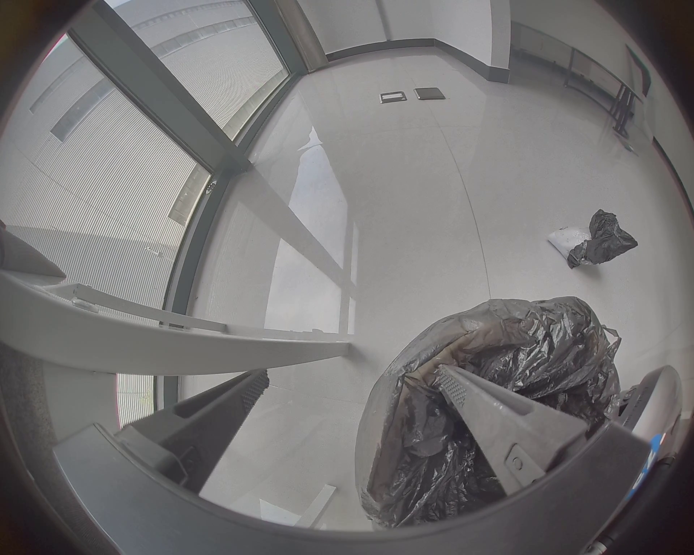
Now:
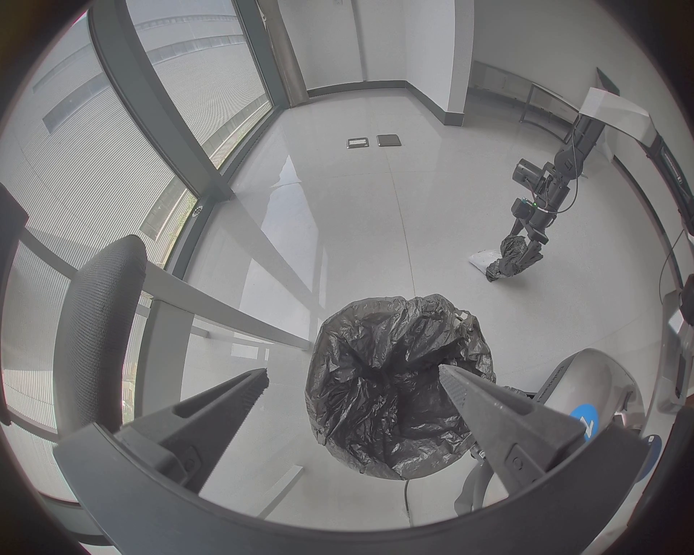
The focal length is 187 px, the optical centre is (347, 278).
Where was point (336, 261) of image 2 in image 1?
[382, 235]
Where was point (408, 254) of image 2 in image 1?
[477, 227]
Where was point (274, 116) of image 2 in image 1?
[292, 83]
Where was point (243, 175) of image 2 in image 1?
[261, 144]
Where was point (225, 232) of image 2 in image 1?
[241, 208]
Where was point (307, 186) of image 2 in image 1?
[336, 147]
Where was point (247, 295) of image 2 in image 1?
[268, 282]
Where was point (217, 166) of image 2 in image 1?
[232, 138]
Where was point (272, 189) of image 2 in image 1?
[294, 154]
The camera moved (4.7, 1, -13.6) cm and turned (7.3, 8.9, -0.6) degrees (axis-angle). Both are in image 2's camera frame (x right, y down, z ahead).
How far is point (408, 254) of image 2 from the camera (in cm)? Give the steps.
Match in image 1: (477, 227)
Lens distortion: too large to triangulate
Estimated depth: about 55.3 cm
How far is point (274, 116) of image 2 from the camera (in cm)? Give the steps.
Match in image 1: (292, 83)
Lens distortion: too large to triangulate
Estimated depth: about 133.4 cm
